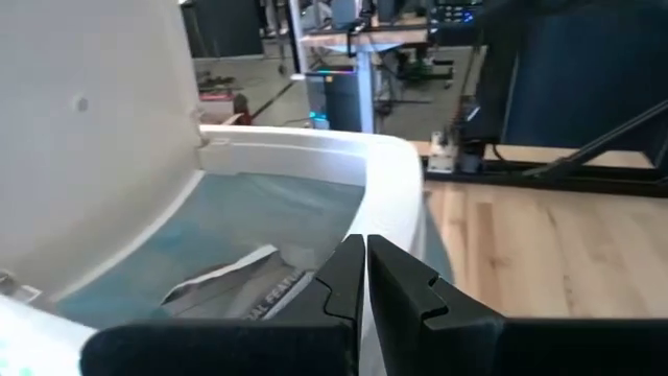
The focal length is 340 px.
Estimate the distance between the camera and the spot at (372,256).
Answer:
About 3.6in from the camera.
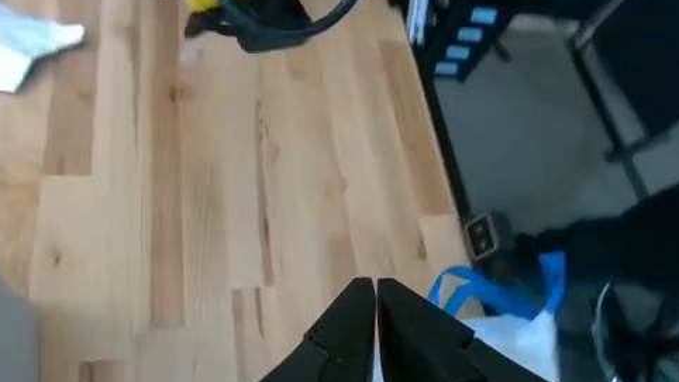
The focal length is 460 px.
Estimate the distance between the camera and the spot at (435,347).
Answer:
About 2.7in from the camera.
